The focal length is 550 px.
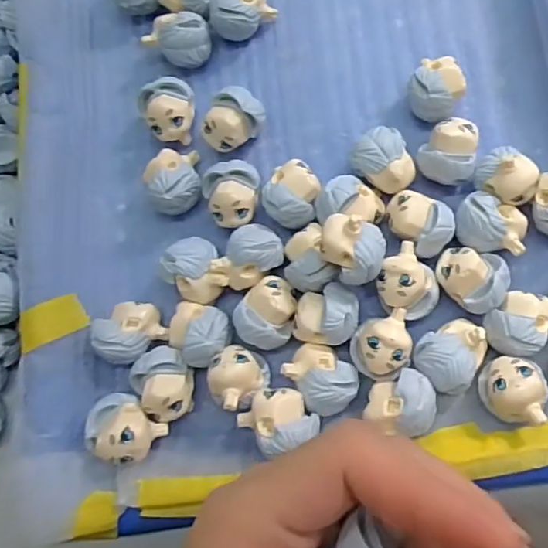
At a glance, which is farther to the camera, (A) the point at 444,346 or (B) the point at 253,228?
(B) the point at 253,228

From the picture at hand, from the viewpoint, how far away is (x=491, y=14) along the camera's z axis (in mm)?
231

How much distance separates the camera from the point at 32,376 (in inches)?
9.23

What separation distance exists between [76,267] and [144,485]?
0.298ft

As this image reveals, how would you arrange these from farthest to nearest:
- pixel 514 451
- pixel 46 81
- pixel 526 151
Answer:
pixel 46 81 → pixel 526 151 → pixel 514 451

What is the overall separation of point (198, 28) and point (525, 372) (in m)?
0.197

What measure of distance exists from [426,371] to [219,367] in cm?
7.8

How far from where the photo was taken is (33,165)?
0.788 ft

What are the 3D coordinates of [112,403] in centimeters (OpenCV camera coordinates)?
(-6.1, 4.9, 22.9)

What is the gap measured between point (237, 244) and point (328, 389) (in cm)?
6.7

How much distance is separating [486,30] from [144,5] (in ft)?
0.531

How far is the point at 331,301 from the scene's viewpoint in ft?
0.706

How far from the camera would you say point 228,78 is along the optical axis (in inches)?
9.91

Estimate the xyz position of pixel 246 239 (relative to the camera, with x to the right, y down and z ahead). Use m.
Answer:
(-0.010, -0.015, 0.225)

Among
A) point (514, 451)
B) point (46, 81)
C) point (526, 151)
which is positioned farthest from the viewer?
point (46, 81)

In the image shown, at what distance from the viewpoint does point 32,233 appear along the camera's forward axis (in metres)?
0.236

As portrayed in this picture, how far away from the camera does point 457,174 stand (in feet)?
0.692

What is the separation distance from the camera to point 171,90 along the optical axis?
241 mm

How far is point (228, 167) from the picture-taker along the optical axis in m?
0.230

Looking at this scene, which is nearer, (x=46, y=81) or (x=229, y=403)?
(x=229, y=403)

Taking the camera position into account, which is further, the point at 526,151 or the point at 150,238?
the point at 150,238

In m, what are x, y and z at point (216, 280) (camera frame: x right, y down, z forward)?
(-0.022, 0.001, 0.230)
